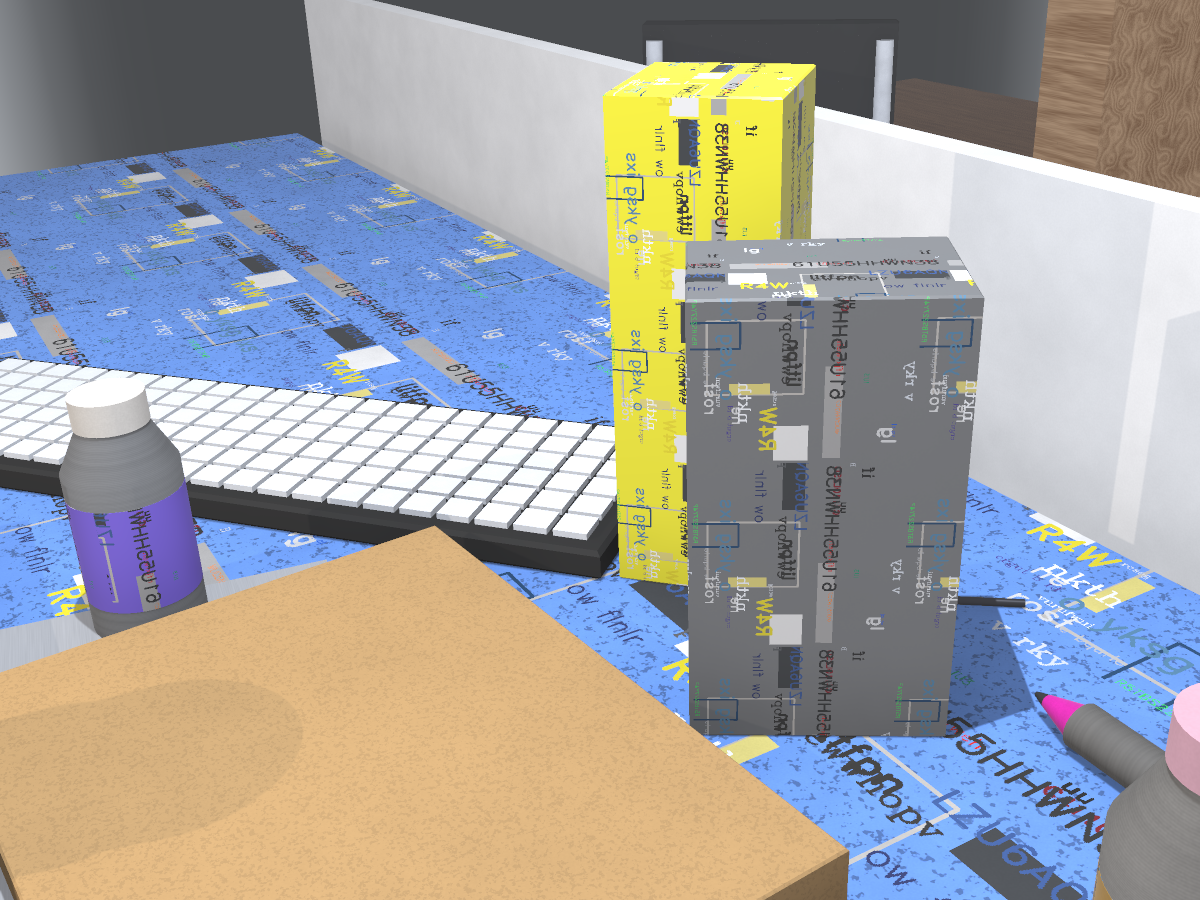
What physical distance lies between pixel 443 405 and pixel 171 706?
12.65 inches

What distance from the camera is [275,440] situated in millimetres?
693

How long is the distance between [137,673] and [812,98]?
34.2cm

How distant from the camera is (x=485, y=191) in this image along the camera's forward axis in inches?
45.28

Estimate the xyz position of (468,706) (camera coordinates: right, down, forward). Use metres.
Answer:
(-0.046, 0.089, 0.468)

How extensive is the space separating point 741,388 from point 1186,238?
0.246 m

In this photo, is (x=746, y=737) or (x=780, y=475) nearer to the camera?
(x=780, y=475)

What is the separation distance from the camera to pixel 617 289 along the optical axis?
0.529m

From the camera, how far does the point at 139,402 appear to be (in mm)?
526

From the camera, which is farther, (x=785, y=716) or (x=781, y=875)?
(x=785, y=716)

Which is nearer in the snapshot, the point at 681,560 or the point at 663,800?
the point at 663,800

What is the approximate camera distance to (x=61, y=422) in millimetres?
723

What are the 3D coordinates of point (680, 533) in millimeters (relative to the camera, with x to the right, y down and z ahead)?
(34, 35, 568)

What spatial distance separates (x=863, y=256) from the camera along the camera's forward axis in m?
0.448

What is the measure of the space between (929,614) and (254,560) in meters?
0.312

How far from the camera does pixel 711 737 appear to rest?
0.484 meters

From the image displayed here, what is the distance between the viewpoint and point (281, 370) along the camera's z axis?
32.57 inches
